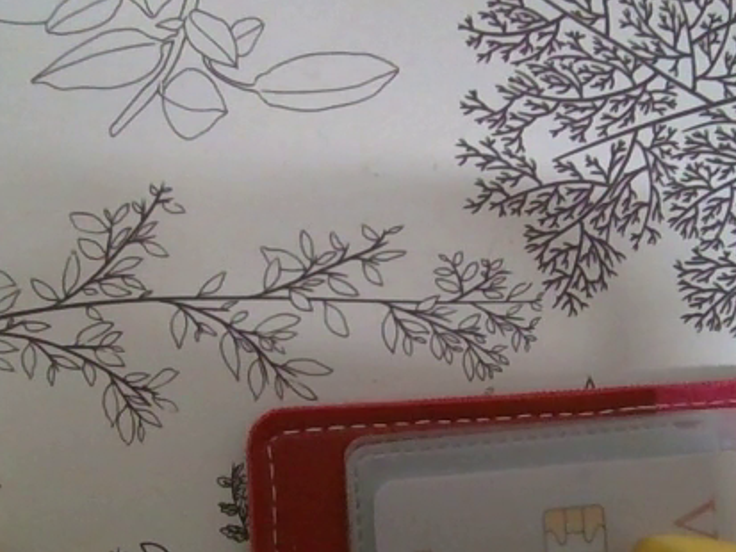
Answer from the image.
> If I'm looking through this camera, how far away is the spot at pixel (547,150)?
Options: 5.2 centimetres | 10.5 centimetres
10.5 centimetres
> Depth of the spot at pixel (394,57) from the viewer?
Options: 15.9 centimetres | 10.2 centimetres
10.2 centimetres
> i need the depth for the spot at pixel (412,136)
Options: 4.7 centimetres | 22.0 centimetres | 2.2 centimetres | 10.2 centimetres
10.2 centimetres
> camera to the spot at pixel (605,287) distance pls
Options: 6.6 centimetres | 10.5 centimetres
10.5 centimetres
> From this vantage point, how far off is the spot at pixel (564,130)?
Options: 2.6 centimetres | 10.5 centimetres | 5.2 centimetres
10.5 centimetres
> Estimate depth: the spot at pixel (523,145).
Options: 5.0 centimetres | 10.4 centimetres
10.4 centimetres
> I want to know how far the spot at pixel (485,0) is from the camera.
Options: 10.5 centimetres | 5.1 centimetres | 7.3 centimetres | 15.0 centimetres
10.5 centimetres
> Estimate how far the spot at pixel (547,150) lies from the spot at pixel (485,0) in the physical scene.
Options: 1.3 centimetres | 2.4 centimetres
2.4 centimetres
